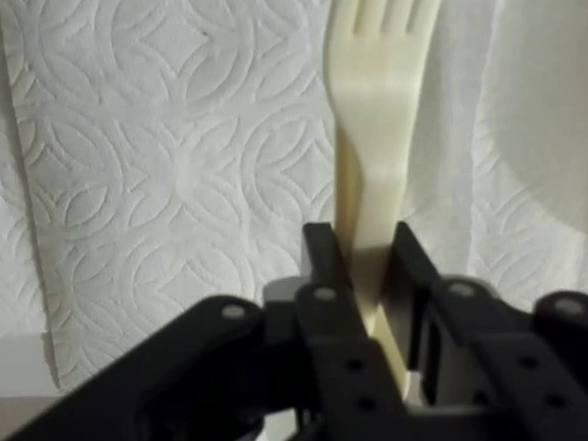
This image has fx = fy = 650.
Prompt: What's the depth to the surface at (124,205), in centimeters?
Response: 25.7 centimeters

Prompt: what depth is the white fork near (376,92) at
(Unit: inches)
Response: 5.6 inches

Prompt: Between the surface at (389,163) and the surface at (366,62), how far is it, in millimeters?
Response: 23 millimeters

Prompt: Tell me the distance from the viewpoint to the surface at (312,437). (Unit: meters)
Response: 0.092 meters

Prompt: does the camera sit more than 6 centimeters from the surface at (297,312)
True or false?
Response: true

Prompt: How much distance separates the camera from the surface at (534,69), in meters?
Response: 0.246 meters

